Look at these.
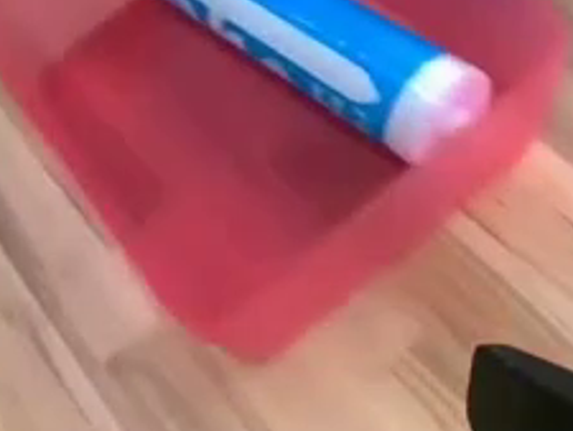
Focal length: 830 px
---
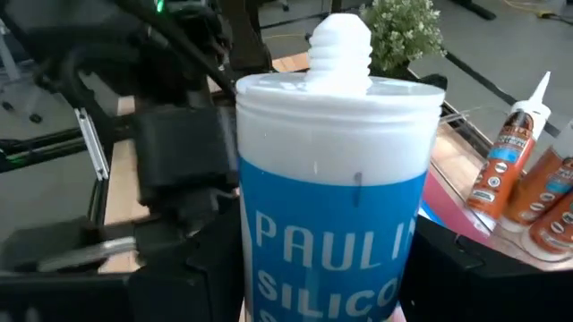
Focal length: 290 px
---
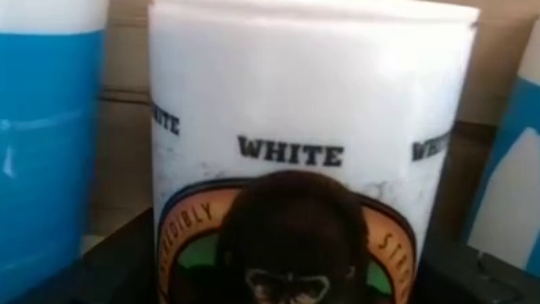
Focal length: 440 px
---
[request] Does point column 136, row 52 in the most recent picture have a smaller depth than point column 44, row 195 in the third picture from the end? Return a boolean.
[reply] True
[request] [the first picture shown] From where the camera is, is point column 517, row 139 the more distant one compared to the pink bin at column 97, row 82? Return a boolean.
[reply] False
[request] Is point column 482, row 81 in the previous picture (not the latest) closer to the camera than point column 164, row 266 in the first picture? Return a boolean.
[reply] False
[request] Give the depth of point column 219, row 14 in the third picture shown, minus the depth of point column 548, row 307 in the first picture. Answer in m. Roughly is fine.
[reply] -0.30 meters
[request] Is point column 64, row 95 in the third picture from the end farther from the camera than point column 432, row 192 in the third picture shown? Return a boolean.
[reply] True
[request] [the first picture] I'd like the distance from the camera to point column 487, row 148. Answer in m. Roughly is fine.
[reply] Approximately 0.35 meters
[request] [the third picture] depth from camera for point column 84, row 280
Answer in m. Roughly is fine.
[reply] Approximately 0.06 meters
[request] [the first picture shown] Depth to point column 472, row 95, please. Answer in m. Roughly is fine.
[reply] Approximately 0.36 meters
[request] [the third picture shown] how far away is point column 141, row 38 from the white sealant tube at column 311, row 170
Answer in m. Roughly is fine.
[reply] Approximately 0.06 meters
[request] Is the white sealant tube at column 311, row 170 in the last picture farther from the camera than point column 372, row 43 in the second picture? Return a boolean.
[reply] False
